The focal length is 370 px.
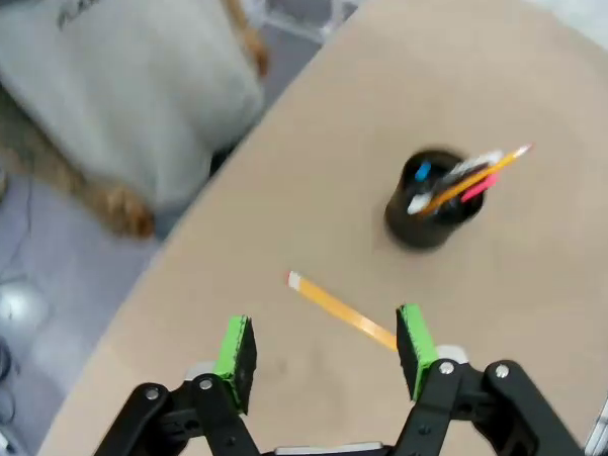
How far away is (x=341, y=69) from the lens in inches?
19.21

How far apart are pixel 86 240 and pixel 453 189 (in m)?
1.502

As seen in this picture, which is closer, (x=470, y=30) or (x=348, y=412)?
(x=348, y=412)

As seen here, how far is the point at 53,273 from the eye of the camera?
133.4 centimetres

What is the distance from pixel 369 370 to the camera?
35.8 cm

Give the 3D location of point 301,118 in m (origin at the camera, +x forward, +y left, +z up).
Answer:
(0.460, 0.003, 0.141)

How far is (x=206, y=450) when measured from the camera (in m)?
0.335

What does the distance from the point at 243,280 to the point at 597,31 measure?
5.906 feet

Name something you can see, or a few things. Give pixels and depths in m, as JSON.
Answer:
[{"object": "pencil", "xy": [340, 309], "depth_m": 0.378}, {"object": "holder", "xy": [431, 205], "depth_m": 0.323}]

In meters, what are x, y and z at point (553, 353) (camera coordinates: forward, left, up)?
(0.349, -0.298, -0.151)

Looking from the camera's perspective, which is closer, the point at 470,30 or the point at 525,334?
the point at 525,334

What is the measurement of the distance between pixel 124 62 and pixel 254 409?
1.295ft

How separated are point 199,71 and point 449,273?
1.265 ft

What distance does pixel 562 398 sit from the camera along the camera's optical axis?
33.0cm

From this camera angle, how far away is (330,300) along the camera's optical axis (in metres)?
0.382

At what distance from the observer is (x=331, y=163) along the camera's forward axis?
17.20 inches

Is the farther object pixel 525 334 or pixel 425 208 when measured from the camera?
pixel 525 334

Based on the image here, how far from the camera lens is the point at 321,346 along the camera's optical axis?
0.368m
